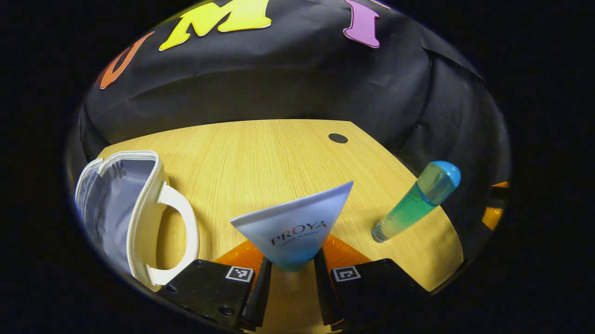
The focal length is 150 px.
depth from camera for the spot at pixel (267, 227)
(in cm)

6.7 cm

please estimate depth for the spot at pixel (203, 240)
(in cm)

14.1 cm

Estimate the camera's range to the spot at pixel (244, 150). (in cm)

30.4 cm

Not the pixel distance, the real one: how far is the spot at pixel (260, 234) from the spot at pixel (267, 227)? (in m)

0.007 m

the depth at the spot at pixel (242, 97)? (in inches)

14.0 in

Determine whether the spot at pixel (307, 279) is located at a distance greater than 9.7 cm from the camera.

Yes

